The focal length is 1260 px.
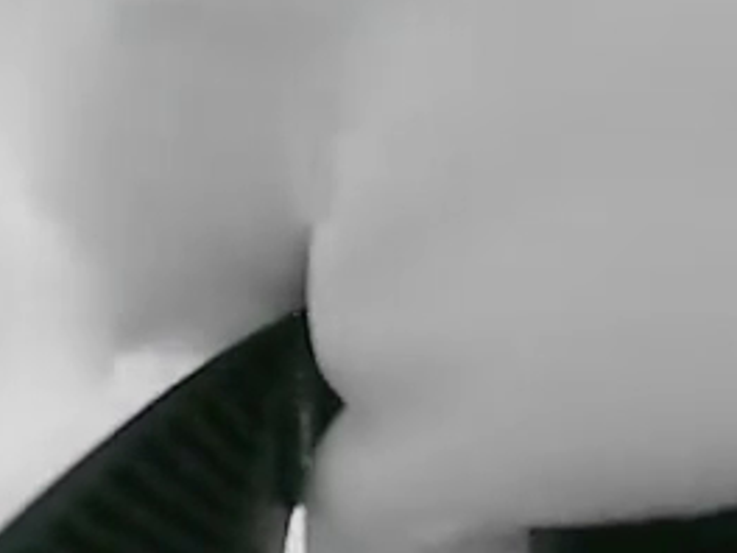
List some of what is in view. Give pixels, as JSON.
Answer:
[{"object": "white shirt", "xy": [696, 23]}]

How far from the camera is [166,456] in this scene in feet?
0.474

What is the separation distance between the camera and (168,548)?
133mm

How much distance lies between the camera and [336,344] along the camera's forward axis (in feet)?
0.540

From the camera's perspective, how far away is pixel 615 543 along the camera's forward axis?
5.26 inches

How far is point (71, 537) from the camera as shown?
0.434 feet

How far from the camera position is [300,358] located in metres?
0.165
